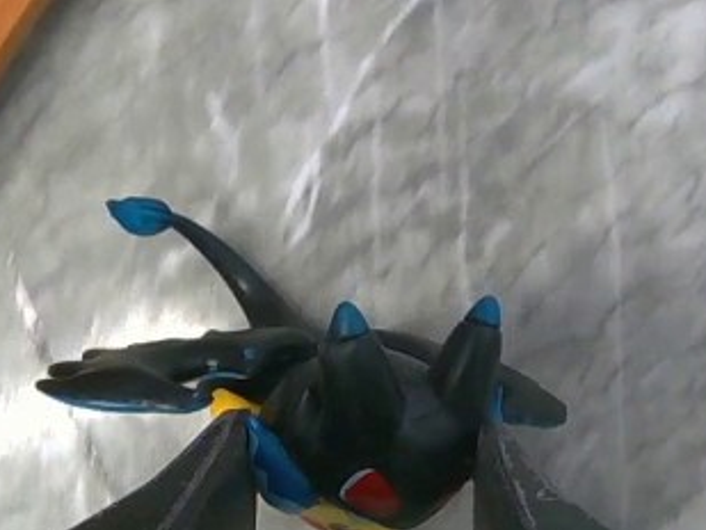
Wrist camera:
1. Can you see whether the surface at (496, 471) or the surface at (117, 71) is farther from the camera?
the surface at (117, 71)
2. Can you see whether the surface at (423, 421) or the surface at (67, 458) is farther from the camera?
the surface at (67, 458)
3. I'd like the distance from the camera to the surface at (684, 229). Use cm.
around 19.8 centimetres
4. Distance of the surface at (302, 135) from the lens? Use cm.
around 19.9 centimetres
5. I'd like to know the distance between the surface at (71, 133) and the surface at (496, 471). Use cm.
around 12.8 centimetres
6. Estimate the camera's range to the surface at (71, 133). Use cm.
around 19.8 centimetres
